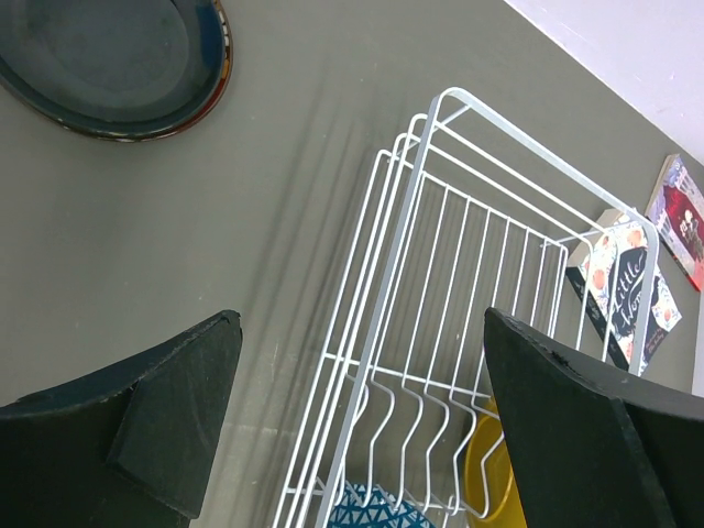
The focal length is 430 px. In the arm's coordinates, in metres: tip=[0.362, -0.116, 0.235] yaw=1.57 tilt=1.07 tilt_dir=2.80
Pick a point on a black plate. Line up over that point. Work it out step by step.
Black plate: at (118, 68)
Where the gripper would land: (220, 313)
Error right in the picture ≈ -0.080 m
Error up in the picture ≈ 0.175 m
Picture right, in the arm's axes = (cos(yaw), sin(yaw)) = (cos(1.57), sin(1.57)) = (0.001, 1.000)
Picture up, in the arm's axes = (-sin(yaw), cos(yaw)) = (-1.000, 0.001)
Move = error right * picture right + error up * picture up = -0.080 * (0.001, 1.000) + 0.175 * (-1.000, 0.001) = (-0.175, -0.080) m
Goal = tip + move = (0.362, -0.116) + (-0.175, -0.080) = (0.187, -0.196) m
Distance to move = sqrt((-0.175)^2 + (-0.080)^2) = 0.192 m
Lined up before the move (within 0.02 m)? 0.192 >= 0.02, so no
